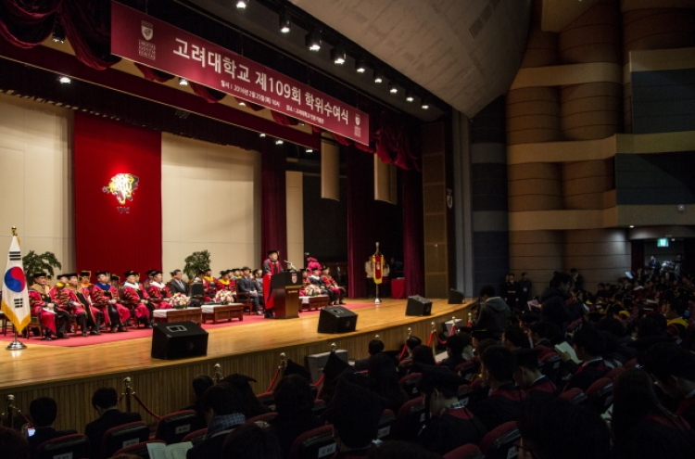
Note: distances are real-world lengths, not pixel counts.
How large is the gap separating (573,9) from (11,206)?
38.7ft

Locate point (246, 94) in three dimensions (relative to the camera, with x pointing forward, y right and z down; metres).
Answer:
(7.89, -1.28, -1.72)

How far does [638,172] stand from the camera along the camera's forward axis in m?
13.2

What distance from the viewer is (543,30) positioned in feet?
46.6

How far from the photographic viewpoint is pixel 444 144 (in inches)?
555

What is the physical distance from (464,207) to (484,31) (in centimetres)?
489

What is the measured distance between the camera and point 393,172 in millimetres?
14570

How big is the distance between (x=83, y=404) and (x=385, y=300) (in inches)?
394

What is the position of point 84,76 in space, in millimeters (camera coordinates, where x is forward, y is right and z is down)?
(8703, -3693, -2149)

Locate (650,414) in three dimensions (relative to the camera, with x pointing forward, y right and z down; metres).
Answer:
(1.96, 0.96, 0.59)

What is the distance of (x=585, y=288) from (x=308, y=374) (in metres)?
11.3

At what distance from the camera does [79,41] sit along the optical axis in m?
6.58

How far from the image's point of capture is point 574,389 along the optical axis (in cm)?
284

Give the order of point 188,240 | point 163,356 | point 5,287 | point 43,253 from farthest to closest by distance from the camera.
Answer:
point 188,240 → point 43,253 → point 5,287 → point 163,356

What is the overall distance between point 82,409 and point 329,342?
9.40 feet

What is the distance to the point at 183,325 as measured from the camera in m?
5.78

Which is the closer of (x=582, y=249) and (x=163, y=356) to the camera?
(x=163, y=356)

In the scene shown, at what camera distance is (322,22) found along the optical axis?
8.61 m

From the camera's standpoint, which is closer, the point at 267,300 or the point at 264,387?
the point at 264,387

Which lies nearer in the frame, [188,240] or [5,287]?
[5,287]

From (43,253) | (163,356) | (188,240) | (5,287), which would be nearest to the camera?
(163,356)

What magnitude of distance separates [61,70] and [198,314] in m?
3.94

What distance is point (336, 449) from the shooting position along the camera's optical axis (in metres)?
2.35
